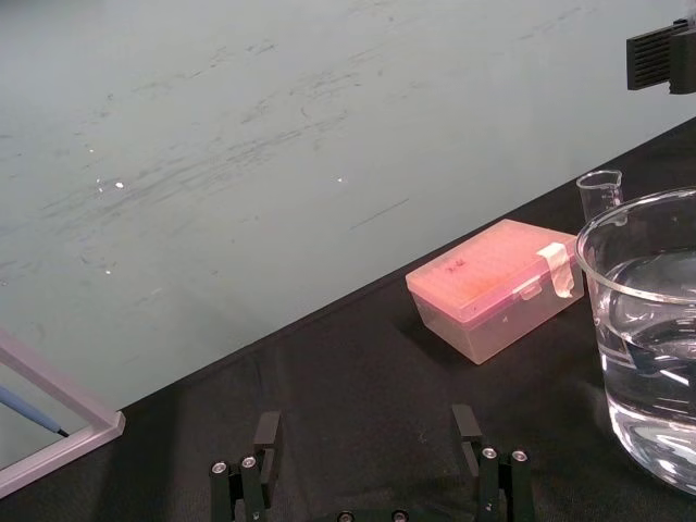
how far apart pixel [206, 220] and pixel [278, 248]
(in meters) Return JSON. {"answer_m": 0.119}
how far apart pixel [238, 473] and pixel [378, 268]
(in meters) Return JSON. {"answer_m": 0.623}
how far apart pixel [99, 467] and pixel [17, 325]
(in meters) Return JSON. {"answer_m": 0.352}
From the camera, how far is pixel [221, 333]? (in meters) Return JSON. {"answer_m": 0.704}
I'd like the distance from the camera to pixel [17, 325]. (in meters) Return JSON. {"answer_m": 0.595}
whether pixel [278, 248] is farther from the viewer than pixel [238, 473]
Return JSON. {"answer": true}
